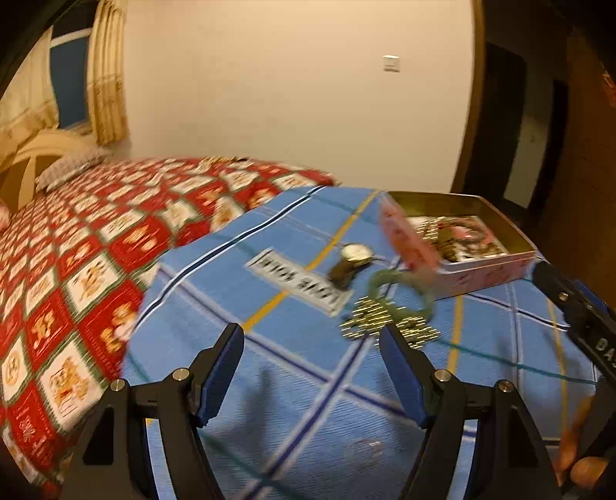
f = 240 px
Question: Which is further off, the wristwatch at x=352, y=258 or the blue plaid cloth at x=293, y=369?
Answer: the wristwatch

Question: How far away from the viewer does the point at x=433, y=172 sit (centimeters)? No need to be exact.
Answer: 116 cm

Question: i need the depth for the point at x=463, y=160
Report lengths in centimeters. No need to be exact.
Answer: 104 cm

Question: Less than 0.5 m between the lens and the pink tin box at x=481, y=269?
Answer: yes

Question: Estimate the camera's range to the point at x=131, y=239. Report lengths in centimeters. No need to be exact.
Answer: 27 cm

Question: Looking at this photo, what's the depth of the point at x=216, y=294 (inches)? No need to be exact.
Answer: 8 in

